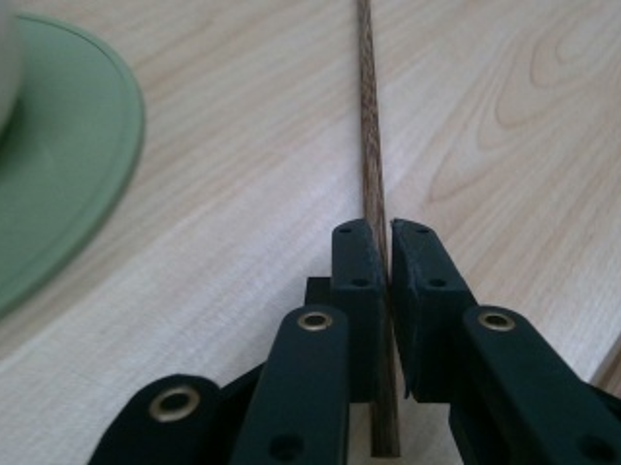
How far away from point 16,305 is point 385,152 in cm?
11.7

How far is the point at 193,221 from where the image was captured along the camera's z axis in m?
0.130

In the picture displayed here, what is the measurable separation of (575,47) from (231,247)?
169 millimetres

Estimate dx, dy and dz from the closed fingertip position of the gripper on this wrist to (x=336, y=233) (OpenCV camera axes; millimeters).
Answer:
(-11, -7, -15)

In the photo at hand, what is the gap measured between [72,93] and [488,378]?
0.164 m

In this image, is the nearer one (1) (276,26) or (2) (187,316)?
(2) (187,316)

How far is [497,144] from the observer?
0.145 m

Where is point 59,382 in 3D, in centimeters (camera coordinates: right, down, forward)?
(-6.1, 3.7, 10.6)

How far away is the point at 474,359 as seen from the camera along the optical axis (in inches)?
2.52

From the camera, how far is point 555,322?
10.9 cm

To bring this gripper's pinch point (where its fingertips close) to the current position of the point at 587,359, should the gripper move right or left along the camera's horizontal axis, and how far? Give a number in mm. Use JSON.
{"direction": "right", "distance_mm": 54}

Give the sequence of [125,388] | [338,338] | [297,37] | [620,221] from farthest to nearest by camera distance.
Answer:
[297,37] → [620,221] → [125,388] → [338,338]

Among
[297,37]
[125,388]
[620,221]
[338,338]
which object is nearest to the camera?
[338,338]

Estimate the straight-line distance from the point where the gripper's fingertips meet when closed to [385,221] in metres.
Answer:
0.012

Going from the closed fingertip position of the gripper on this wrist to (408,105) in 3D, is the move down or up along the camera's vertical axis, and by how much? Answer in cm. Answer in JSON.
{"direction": "up", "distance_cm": 5.5}

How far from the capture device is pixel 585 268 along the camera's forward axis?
0.386ft

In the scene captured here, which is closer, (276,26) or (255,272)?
(255,272)

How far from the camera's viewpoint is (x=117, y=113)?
0.495 feet

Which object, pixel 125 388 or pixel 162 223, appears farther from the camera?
pixel 162 223

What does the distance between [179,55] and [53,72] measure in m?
0.046

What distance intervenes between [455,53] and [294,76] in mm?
69

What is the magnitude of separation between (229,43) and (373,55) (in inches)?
2.38

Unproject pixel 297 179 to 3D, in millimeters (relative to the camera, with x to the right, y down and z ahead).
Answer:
(-4, -17, 138)

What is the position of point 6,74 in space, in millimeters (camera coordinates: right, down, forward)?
(-84, -44, 122)

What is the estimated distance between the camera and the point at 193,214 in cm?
13.2

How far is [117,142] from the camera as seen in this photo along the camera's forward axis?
5.65 inches

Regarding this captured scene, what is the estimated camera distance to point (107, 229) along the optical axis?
130 mm
